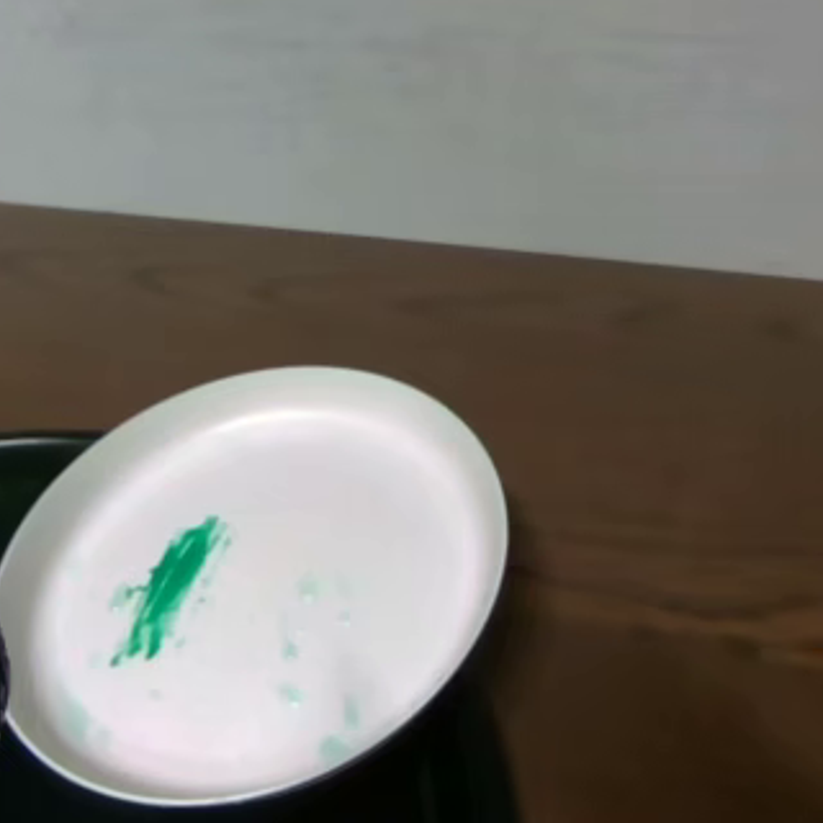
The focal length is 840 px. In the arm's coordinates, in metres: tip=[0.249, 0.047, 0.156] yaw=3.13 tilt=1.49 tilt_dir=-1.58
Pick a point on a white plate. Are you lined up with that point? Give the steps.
White plate: pixel (255, 579)
Where the gripper would land if it went straight down: below the image
Offset right in the image ≈ -0.058 m
Offset up in the image ≈ 0.158 m
Image right, in the arm's axes = (cos(yaw), sin(yaw)) = (cos(3.13), sin(3.13)) = (-1.000, 0.012)
Image up, in the arm's axes = (-sin(yaw), cos(yaw)) = (-0.012, -1.000)
Move = offset right * image right + offset up * image up = -0.058 * (-1.000, 0.012) + 0.158 * (-0.012, -1.000) = (0.056, -0.159) m
Target = tip + move = (0.249, 0.047) + (0.056, -0.159) = (0.305, -0.112) m
Length of the move = sqrt(0.056^2 + (-0.159)^2) = 0.169 m
Lined up (within 0.02 m)? 0.169 >= 0.02, so no
